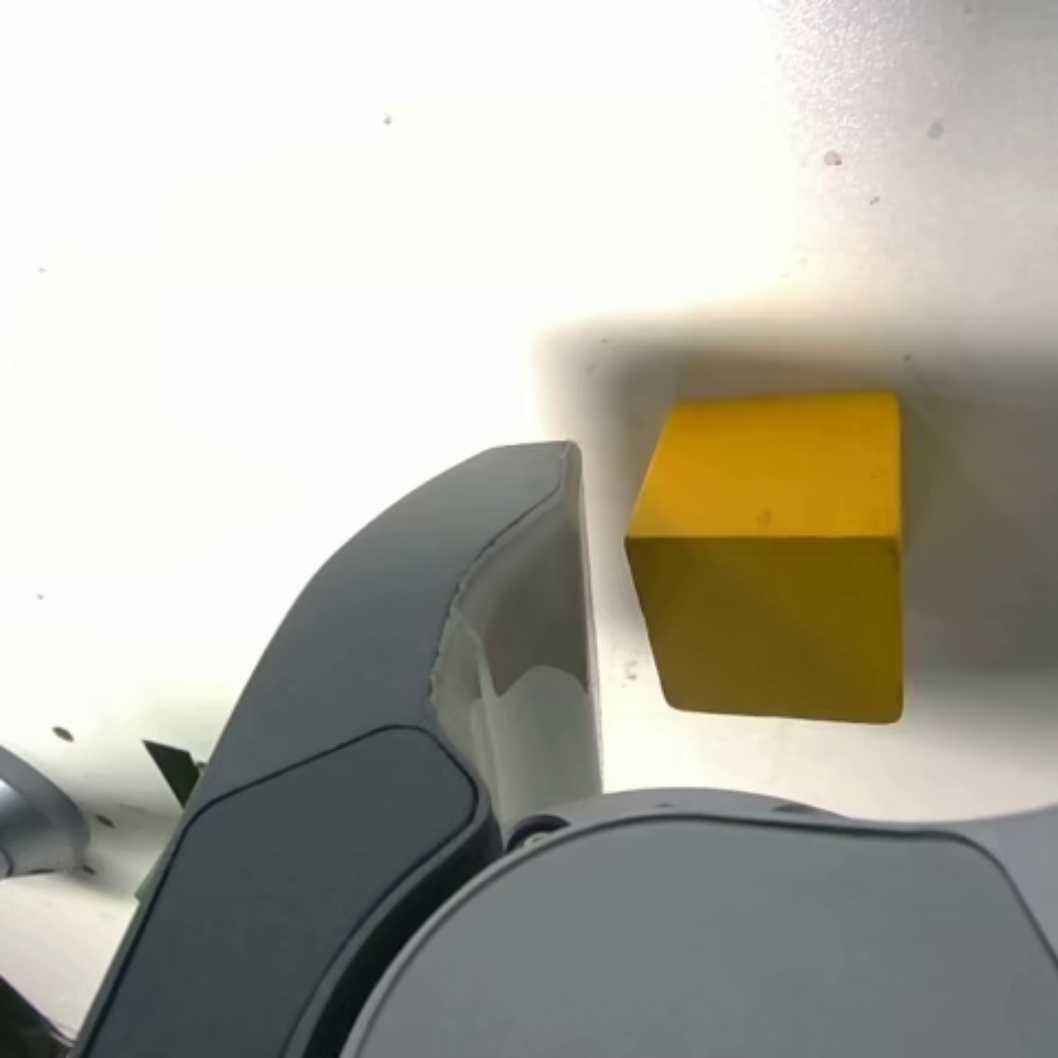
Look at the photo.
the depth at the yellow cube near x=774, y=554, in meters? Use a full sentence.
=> Along the camera's viewing axis, the yellow cube near x=774, y=554 is 0.119m out.
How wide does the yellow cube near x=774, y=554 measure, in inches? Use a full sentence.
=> To fit around the yellow cube near x=774, y=554, the fingers should spread 1.5in.
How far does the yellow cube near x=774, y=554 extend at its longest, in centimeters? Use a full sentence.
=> Measured end to end, the yellow cube near x=774, y=554 is approximately 5.5cm.
